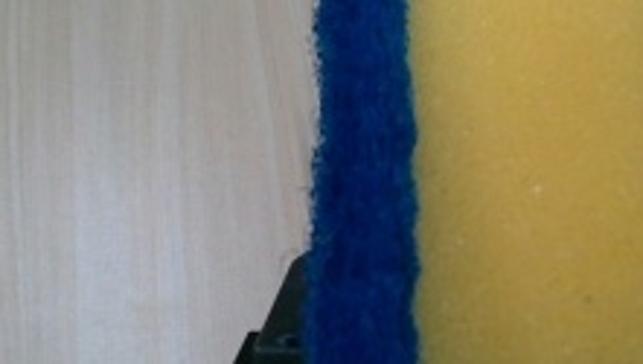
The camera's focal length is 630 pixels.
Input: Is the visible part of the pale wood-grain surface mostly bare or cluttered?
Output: mostly bare
Input: The spot at pixel [263, 4] or the sponge @ [533, 161], which one's closer?
Output: The sponge @ [533, 161], by the look of it.
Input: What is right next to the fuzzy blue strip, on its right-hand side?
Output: A yellow, spongy-looking material is right next to the blue strip.
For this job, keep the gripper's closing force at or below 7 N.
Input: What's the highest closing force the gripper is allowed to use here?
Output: 7 N
Input: How far is the spot at pixel [280, 39] from me, looking through this camera in millimeters? A rough figure will do.
Output: The camera is 292 mm from the spot at pixel [280, 39].
Input: what is distance of the spot at pixel [39, 310] to the camera
Give it in millimeters. A rough figure will do.
Output: It's roughly 245 mm from the lens.
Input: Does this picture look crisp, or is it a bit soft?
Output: The picture looks a bit soft, with fine details blurred.
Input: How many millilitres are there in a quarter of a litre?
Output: 250 millilitres
